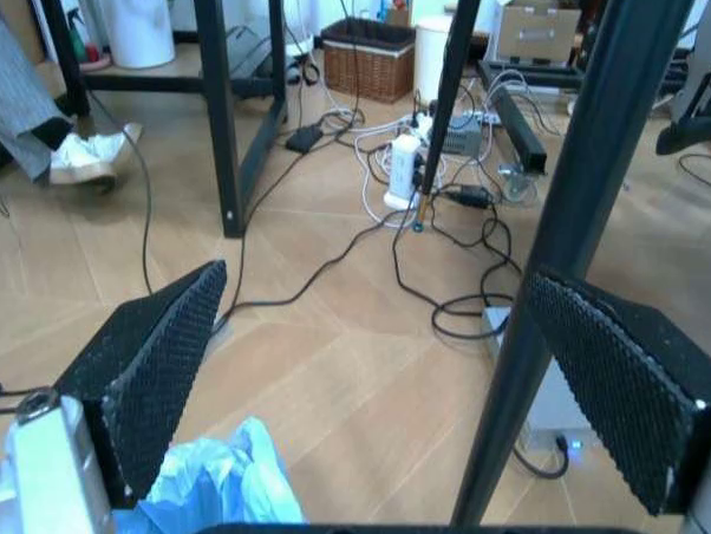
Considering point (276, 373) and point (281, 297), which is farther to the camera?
point (281, 297)

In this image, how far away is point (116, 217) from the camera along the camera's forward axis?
1127 mm

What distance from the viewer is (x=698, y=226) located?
122.1 cm

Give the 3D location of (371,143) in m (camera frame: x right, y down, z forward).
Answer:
(0.066, -0.371, 1.538)

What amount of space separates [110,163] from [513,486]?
3.897 feet

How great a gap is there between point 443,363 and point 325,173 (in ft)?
2.436

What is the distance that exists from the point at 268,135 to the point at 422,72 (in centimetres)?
80.6

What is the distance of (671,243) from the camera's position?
114.8 cm

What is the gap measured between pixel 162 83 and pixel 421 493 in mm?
1553

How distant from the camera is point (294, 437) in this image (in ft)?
2.251

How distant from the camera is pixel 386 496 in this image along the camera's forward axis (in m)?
0.626

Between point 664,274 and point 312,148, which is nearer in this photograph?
point 664,274

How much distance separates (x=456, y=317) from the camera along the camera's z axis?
0.903 m

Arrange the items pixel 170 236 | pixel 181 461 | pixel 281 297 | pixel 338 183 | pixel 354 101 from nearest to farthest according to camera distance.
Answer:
pixel 181 461, pixel 281 297, pixel 170 236, pixel 338 183, pixel 354 101

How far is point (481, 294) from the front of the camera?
0.946m

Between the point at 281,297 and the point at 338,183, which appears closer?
the point at 281,297

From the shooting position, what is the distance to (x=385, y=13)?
220.3cm

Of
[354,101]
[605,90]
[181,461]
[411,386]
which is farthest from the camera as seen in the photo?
[354,101]

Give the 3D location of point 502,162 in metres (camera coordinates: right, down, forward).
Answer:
(0.568, -0.301, 1.479)

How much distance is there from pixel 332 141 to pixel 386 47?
48.3cm

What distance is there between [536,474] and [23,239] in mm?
1339

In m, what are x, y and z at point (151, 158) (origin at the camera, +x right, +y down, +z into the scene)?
(-0.750, -0.299, 1.391)

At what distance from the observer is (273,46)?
4.995 ft
